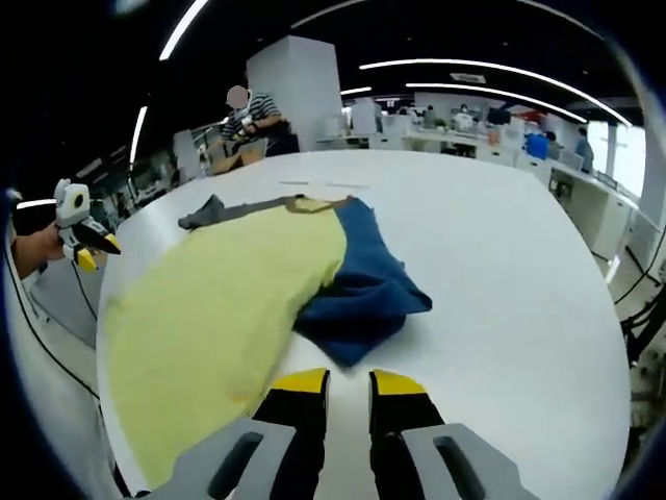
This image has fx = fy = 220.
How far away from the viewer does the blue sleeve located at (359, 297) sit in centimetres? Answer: 14.6 cm.
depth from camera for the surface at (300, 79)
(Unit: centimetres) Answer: 224.2 cm.
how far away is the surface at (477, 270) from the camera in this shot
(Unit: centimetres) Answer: 19.0 cm.
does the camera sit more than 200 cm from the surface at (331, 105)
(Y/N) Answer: Y.
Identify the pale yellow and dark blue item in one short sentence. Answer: It is a garment, apparently a short-sleeved shirt.
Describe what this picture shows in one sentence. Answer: A fisheye view over a yellow-tipped gripper shows a yellow and blue garment spread on a white table, with a second gripper held at the left and people and desks in an office behind.
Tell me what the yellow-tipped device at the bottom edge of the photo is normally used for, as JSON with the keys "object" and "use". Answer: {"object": "gripper", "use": "grasping and moving objects"}
